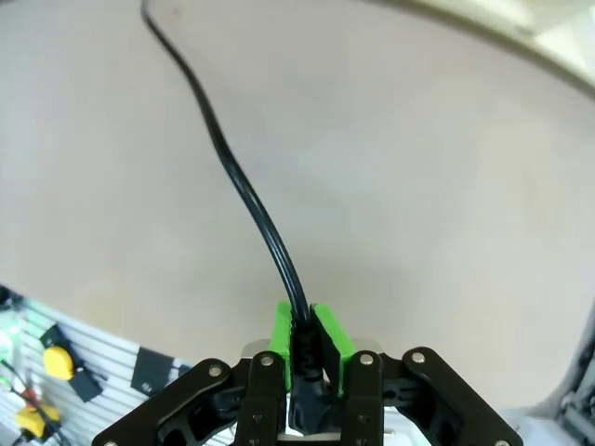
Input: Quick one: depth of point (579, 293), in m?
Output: 0.318 m
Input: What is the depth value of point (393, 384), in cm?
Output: 9.8 cm
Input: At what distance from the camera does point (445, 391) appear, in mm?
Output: 84 mm
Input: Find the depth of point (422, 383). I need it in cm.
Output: 9.2 cm
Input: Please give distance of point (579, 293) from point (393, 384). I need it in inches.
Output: 15.7 in
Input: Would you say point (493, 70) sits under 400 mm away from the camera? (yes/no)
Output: Yes
